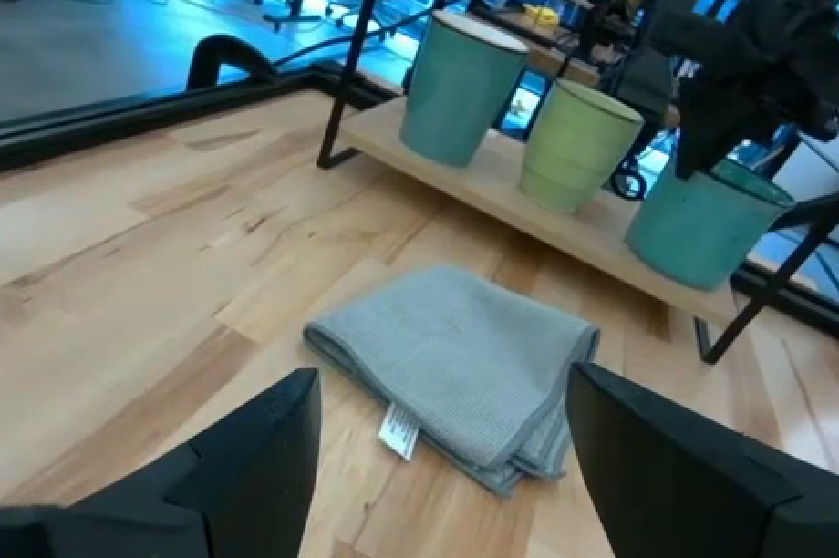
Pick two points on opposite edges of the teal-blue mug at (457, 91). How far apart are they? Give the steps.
Real span ≈ 8.5 cm
Edges: (414, 74), (501, 109)
Span in pixels = √((501 - 414)² + (109 - 74)²) = 94 px
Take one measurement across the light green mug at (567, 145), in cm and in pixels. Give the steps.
Real span ≈ 7.9 cm
Edges: (536, 130), (614, 169)
Span in pixels = √((614 - 536)² + (169 - 130)²) = 87 px
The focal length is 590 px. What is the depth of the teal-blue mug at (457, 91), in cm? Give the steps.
Distance = focal length × real span / span in pixels = 590 × 8.5 / 94 = 53.4 cm
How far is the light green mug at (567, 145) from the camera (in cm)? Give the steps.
Distance = focal length × real span / span in pixels = 590 × 7.9 / 87 = 53.6 cm
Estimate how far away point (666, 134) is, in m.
0.65
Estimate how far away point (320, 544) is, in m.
0.26
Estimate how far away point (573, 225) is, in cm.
55.3
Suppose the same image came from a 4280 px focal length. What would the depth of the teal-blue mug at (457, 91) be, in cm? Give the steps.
Distance = focal length × real span / span in pixels = 4280 × 8.5 / 94 = 387.0 cm
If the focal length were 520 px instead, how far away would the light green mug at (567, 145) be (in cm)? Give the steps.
Distance = focal length × real span / span in pixels = 520 × 7.9 / 87 = 47.2 cm
